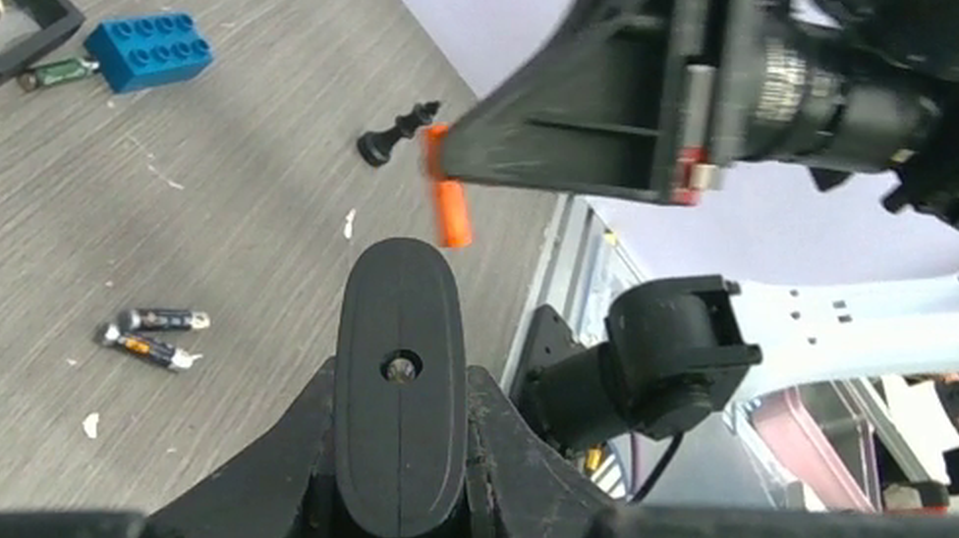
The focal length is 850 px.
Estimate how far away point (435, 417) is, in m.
0.09
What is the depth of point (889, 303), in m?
0.52
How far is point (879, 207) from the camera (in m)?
0.77
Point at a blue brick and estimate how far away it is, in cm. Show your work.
Pixel: (148, 50)
Opposite edges: (143, 16), (155, 86)
Apparent size = √((155 - 143)² + (86 - 16)²) = 71 px
Actual size ≈ 3.7 cm
Distance from the camera = focal length × actual size / apparent size = 850 × 3.7 / 71 = 44.3 cm
